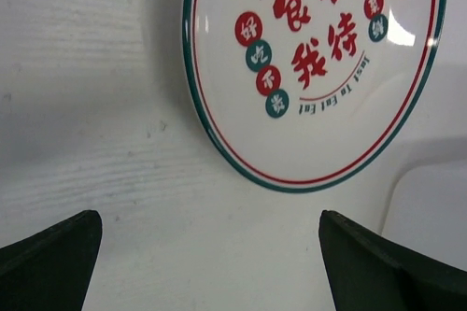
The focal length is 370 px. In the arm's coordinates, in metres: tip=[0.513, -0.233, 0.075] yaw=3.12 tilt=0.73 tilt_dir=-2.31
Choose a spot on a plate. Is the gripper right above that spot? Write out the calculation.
Plate: pixel (310, 44)
Spot straight below the gripper: (151, 170)
Offset right in the picture ≈ 0.107 m
Offset up in the picture ≈ 0.065 m
Picture right, in the arm's axes = (cos(yaw), sin(yaw)) = (cos(3.12), sin(3.12)) = (-1.000, 0.022)
Picture up, in the arm's axes = (-sin(yaw), cos(yaw)) = (-0.022, -1.000)
Move = offset right × picture right + offset up × picture up = 0.107 × (-1.000, 0.022) + 0.065 × (-0.022, -1.000) = (-0.108, -0.063) m
New position = tip + move = (0.513, -0.233) + (-0.108, -0.063) = (0.405, -0.296) m
Distance to move = √((-0.108)² + (-0.063)²) = 0.125 m
Lined up (within 0.02 m)? 0.125 ≥ 0.02, so no
